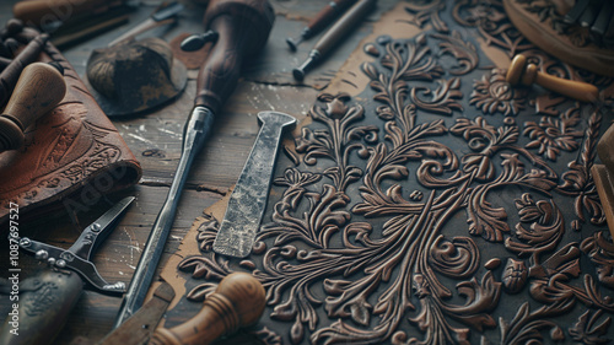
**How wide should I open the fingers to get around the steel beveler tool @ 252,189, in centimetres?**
~2.0 centimetres

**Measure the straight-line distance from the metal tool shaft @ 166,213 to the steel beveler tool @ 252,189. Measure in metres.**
~0.052 metres

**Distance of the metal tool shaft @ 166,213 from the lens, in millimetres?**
~404 millimetres

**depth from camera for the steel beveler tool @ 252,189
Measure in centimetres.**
~41.8 centimetres

